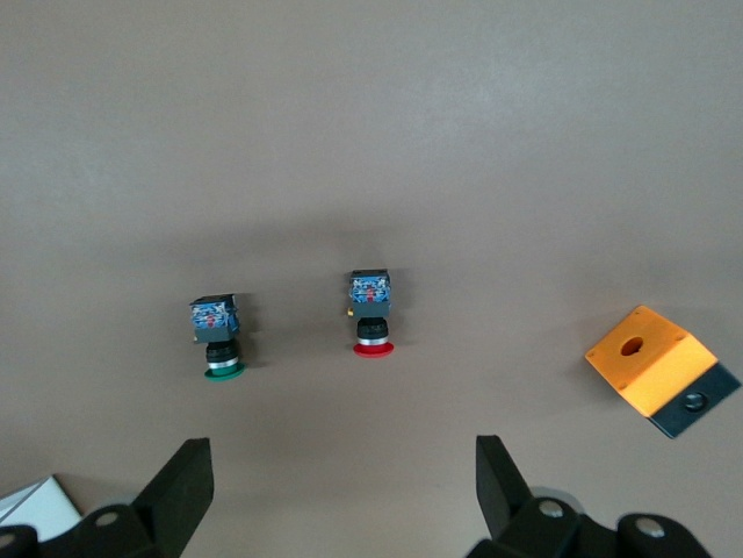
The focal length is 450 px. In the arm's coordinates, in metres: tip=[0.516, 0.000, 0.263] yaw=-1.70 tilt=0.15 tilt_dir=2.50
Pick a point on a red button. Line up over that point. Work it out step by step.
Red button: pixel (372, 307)
Spot straight below the gripper: (379, 280)
Error right in the image ≈ -0.007 m
Error up in the image ≈ -0.025 m
Image right, in the arm's axes = (cos(yaw), sin(yaw)) = (cos(-1.70), sin(-1.70)) = (-0.129, -0.992)
Image up, in the arm's axes = (-sin(yaw), cos(yaw)) = (0.992, -0.129)
Move = error right × image right + error up × image up = -0.007 × (-0.129, -0.992) + (-0.025) × (0.992, -0.129) = (-0.024, 0.010) m
Target = tip + move = (0.516, 0.000) + (-0.024, 0.010) = (0.492, 0.010) m
Length of the move = √((-0.024)² + 0.010²) = 0.026 m
Already lined up (within 0.02 m)? 0.026 ≥ 0.02, so no
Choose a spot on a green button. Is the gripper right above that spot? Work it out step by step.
Green button: pixel (217, 337)
Spot straight below the gripper: (379, 280)
Error right in the image ≈ -0.151 m
Error up in the image ≈ -0.055 m
Image right, in the arm's axes = (cos(yaw), sin(yaw)) = (cos(-1.70), sin(-1.70)) = (-0.129, -0.992)
Image up, in the arm's axes = (-sin(yaw), cos(yaw)) = (0.992, -0.129)
Move = error right × image right + error up × image up = -0.151 × (-0.129, -0.992) + (-0.055) × (0.992, -0.129) = (-0.035, 0.157) m
Target = tip + move = (0.516, 0.000) + (-0.035, 0.157) = (0.481, 0.157) m
Length of the move = √((-0.035)² + 0.157²) = 0.161 m
Lined up (within 0.02 m)? 0.161 ≥ 0.02, so no
